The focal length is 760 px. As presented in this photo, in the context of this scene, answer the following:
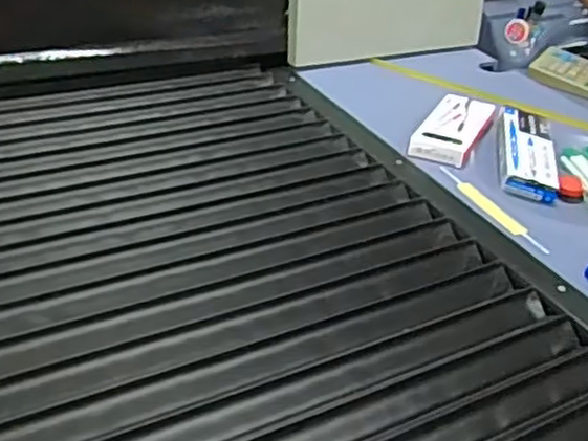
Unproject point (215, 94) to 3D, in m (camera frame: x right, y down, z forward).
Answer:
(-0.114, -0.185, 1.138)

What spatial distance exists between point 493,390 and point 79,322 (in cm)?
35.9

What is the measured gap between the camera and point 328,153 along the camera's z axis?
3.120 ft

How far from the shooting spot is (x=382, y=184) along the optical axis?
0.90 metres

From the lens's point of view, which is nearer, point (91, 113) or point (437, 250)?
point (437, 250)

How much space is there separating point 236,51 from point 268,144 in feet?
0.84

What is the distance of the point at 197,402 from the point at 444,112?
58.0 cm

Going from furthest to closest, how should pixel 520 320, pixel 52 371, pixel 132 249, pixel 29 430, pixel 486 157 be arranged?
pixel 486 157 → pixel 132 249 → pixel 520 320 → pixel 52 371 → pixel 29 430

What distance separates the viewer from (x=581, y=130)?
104.1 cm

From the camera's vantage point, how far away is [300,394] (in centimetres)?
61.5

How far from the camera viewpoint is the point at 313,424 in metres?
0.59

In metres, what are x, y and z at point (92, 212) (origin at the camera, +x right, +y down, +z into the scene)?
(-0.213, -0.009, 0.840)

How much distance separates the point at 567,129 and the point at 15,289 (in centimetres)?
73.5

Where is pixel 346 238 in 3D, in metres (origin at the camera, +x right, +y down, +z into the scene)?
(0.056, 0.019, 0.802)

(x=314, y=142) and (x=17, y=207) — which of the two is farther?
(x=314, y=142)

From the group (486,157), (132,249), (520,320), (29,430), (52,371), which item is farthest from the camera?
(486,157)

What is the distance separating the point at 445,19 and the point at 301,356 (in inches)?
31.76

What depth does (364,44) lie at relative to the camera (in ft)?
4.17

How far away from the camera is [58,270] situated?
747 millimetres

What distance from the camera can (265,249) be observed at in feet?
2.55

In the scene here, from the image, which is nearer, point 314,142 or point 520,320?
point 520,320

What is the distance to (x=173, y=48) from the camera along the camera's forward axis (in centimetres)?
112.5

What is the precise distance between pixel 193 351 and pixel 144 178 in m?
0.32
